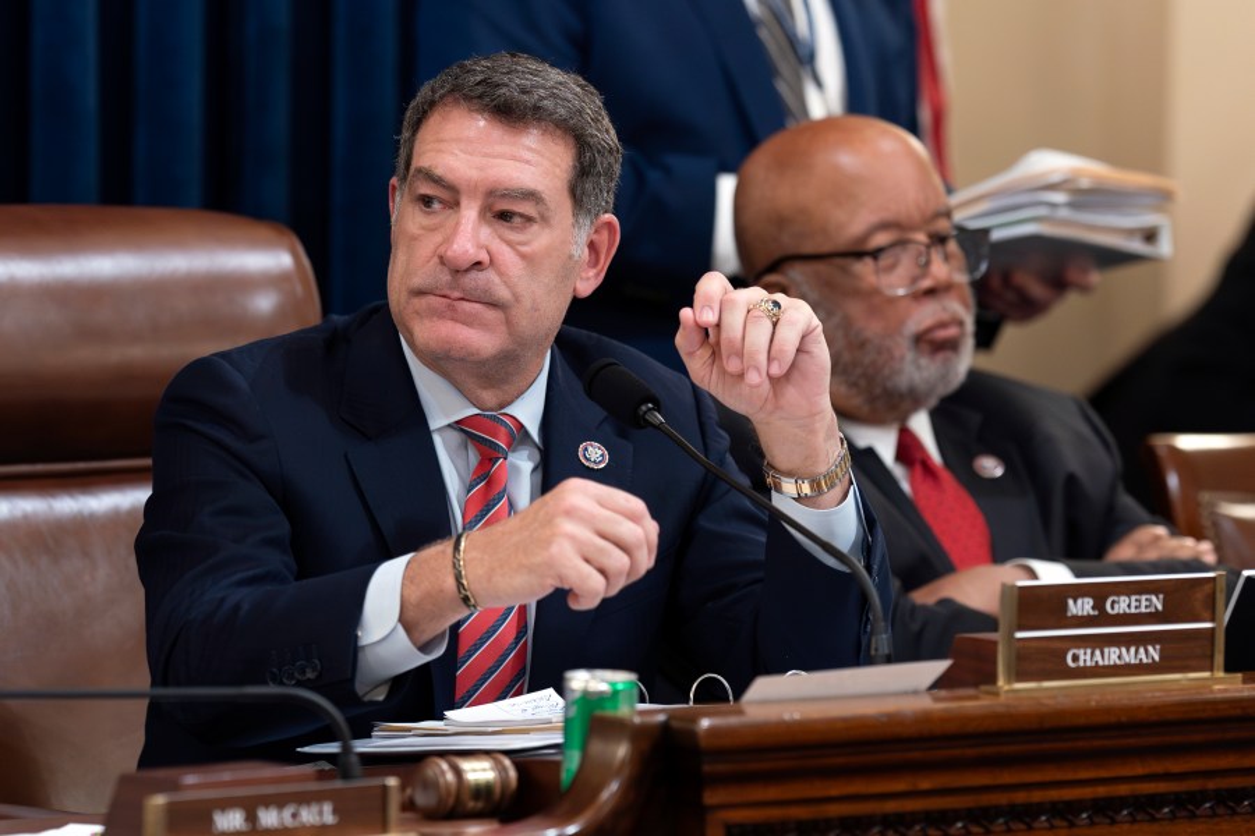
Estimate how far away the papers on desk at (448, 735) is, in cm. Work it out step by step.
Endpoints: (356, 752), (564, 708)
Physical size ≈ 18.7 cm
Size in the image = √((564 − 356)² + (752 − 708)²) = 213 px
Focal length ≈ 6500 px
Distance = focal length × physical size ÷ size in the image = 6500 × 18.7 ÷ 213 = 570.7 cm
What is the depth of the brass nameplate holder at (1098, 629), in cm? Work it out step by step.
Endpoints: (998, 636), (1224, 623)
Physical size ≈ 19.6 cm
Size in the image = √((1224 − 998)² + (636 − 623)²) = 226 px
Distance = focal length × physical size ÷ size in the image = 6500 × 19.6 ÷ 226 = 563.7 cm
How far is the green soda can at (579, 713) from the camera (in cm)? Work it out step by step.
Endpoints: (571, 670), (566, 790)
Physical size ≈ 10.1 cm
Size in the image = √((571 − 566)² + (790 − 670)²) = 120 px
Distance = focal length × physical size ÷ size in the image = 6500 × 10.1 ÷ 120 = 547.1 cm
